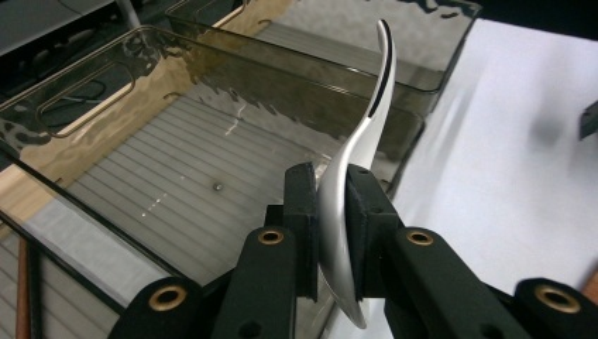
Between the spot at pixel (380, 115) and the spot at pixel (261, 150), the one lying at greater depth is the spot at pixel (261, 150).
The distance separating the spot at pixel (473, 41) and the white plastic spoon at pixel (360, 154) is roughly 0.356 meters.
The white plastic spoon at pixel (360, 154) lies at roughly 0.116 meters from the camera.
Relative to the camera, the spot at pixel (233, 21) sits at a depth of 0.374 meters.
Checking the spot at pixel (302, 139) against the spot at pixel (312, 28), the farther from the camera turns out to be the spot at pixel (312, 28).
The distance between the lens and the spot at pixel (473, 41) is 0.375 meters.
Looking through the camera, the spot at pixel (408, 40) is about 0.337 meters away.
